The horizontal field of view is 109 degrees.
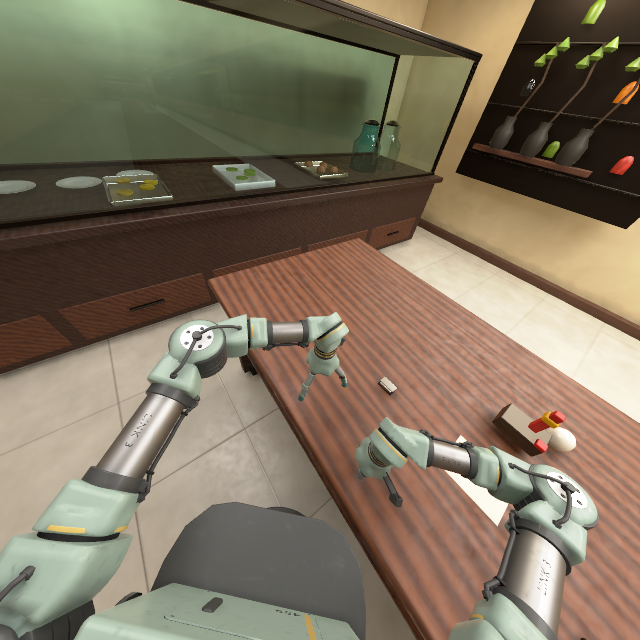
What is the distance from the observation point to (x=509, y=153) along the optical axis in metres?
2.583

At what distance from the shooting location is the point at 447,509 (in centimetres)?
62.4

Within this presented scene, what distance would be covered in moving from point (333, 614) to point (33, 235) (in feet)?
6.422

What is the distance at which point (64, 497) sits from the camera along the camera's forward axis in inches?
10.33

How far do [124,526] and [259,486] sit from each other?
123.9 cm

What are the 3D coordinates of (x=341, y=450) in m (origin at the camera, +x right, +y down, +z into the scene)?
(0.066, 0.400, 0.697)

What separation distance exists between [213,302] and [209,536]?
81.96 inches

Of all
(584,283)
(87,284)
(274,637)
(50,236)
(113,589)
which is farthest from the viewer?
(584,283)

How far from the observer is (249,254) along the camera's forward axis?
2102 mm

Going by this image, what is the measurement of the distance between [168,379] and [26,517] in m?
1.679

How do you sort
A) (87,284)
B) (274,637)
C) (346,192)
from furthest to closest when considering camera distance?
(346,192) → (87,284) → (274,637)

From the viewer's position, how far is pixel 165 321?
2.045 metres

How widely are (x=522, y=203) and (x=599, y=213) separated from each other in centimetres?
84.7

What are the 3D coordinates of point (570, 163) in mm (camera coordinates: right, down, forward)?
(2490, -1556, 2258)

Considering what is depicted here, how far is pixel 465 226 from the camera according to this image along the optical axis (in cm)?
366.6

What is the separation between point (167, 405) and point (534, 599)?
1.813 feet

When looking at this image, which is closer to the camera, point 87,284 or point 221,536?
point 221,536

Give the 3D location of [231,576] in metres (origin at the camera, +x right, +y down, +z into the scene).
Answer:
(-0.137, 0.396, 0.351)

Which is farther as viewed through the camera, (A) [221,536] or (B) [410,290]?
(B) [410,290]

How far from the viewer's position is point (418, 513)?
2.007ft

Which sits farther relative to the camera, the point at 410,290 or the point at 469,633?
the point at 410,290

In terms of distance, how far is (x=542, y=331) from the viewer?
8.187 ft

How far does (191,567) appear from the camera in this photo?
353mm
